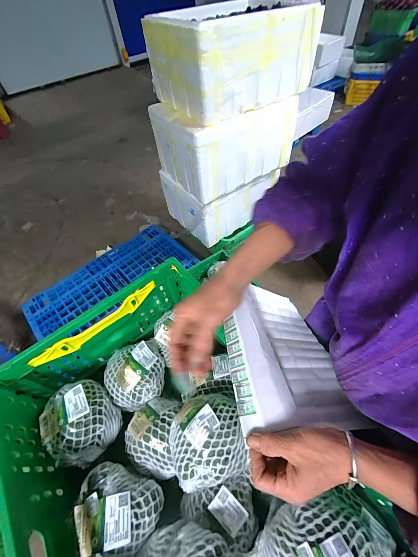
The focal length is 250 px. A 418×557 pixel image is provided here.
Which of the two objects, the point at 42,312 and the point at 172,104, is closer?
the point at 172,104

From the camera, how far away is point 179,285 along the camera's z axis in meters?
0.623

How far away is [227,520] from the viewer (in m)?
0.395

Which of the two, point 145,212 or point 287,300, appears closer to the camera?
point 287,300

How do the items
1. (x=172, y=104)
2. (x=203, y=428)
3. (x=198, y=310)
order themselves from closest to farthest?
(x=198, y=310) → (x=203, y=428) → (x=172, y=104)

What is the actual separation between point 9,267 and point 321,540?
2500 mm

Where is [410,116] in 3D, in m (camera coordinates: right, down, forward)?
(0.167, -0.135, 0.195)

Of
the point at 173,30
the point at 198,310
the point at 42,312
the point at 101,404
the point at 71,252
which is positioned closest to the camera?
the point at 198,310

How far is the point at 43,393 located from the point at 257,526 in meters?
0.463

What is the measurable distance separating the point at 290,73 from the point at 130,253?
1394 millimetres

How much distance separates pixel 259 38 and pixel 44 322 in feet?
5.783

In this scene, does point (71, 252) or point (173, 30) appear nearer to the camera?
point (173, 30)

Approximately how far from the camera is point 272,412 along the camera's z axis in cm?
33.9

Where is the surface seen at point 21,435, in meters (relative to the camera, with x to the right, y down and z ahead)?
(-0.322, 0.267, 0.463)

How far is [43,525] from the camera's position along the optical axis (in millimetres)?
387

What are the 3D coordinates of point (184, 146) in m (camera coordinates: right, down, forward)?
(-0.113, -0.610, 1.102)

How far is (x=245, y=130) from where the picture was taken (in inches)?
44.14

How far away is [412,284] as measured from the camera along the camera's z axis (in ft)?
0.749

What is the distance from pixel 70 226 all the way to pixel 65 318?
35.29 inches

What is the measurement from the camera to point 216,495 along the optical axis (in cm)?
40.3

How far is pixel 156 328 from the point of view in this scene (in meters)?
0.610

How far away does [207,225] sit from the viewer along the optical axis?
136.1cm

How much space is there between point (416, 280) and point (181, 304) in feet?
0.792
